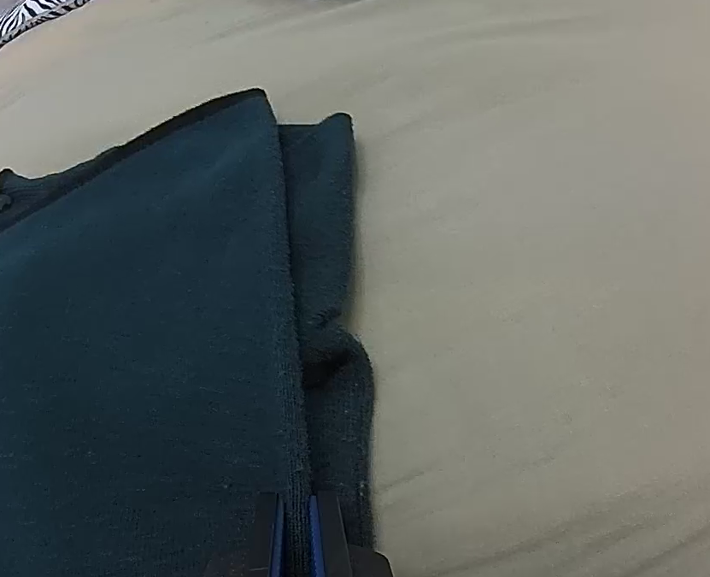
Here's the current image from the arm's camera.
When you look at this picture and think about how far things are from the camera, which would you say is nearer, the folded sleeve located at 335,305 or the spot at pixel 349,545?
the spot at pixel 349,545
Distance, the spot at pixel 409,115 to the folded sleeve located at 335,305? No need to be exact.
5 inches
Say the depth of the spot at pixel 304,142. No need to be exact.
10 inches
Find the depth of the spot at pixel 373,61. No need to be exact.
12 inches
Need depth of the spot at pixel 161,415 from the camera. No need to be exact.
6 inches
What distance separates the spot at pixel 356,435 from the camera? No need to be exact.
6 inches
